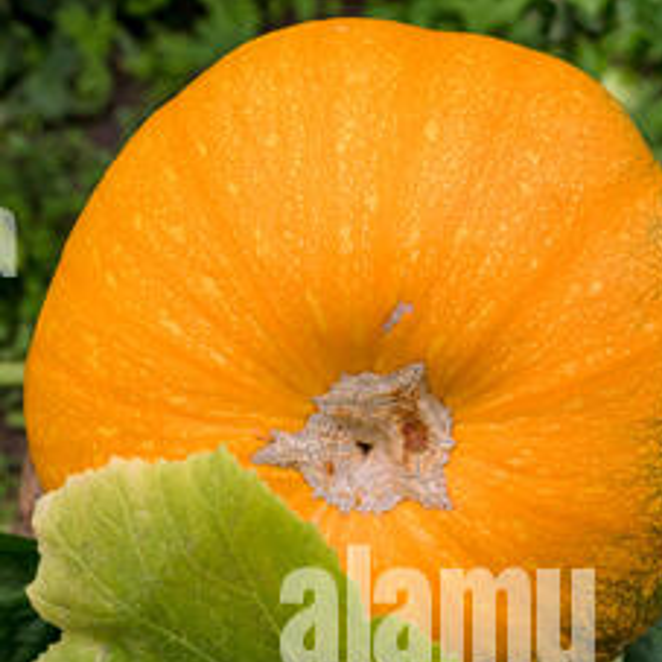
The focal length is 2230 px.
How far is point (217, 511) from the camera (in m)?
0.719
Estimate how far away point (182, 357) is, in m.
0.779
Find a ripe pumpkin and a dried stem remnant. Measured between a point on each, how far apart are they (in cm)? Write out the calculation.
Ripe pumpkin: at (412, 313), depth ≈ 77.2 cm
Dried stem remnant: at (371, 441), depth ≈ 79.7 cm
Offset across the image ≈ 4.4 cm
Depth offset = 79.7 − 77.2 = 2.5 cm
Straight-line distance = √(offset across the image² + depth offset²) = √(4.4² + 2.5²) = 5.1 cm
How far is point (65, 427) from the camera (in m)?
0.802
